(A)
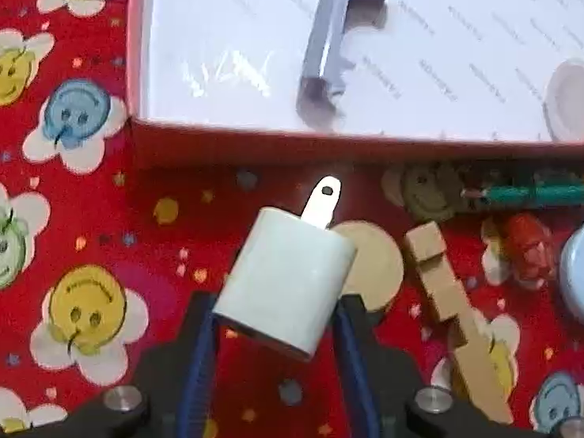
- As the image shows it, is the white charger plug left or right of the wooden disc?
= left
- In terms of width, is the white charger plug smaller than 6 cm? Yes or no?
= Yes
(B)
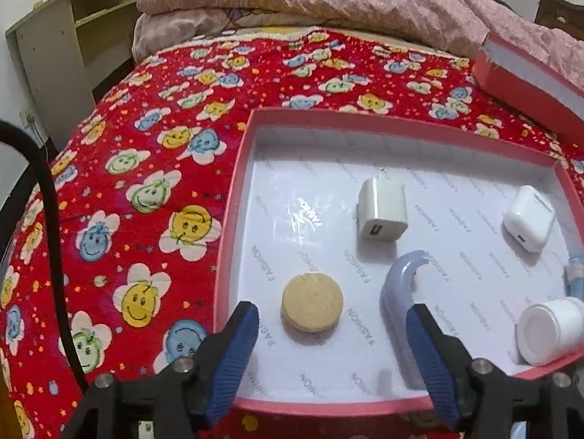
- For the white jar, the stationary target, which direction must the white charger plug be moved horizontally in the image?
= right
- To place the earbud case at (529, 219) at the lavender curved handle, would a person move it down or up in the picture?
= down
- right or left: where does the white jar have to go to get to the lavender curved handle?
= left
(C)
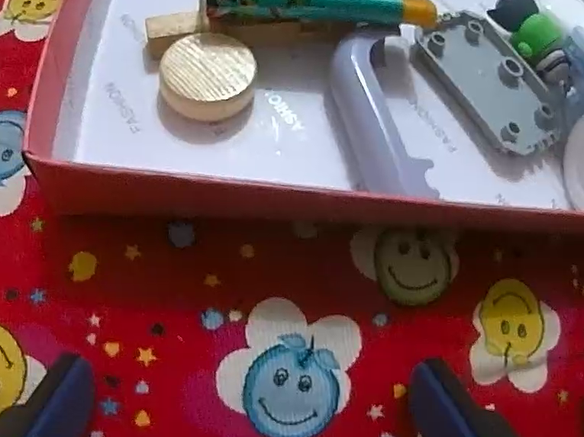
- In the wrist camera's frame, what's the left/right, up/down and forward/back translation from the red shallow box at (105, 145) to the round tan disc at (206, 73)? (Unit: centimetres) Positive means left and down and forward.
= -3.2, -2.2, -0.1
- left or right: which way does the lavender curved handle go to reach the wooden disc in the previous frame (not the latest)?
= left
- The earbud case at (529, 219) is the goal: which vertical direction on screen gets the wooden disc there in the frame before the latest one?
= up
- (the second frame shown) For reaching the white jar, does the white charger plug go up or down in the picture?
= down
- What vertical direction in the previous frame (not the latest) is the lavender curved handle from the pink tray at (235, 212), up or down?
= down
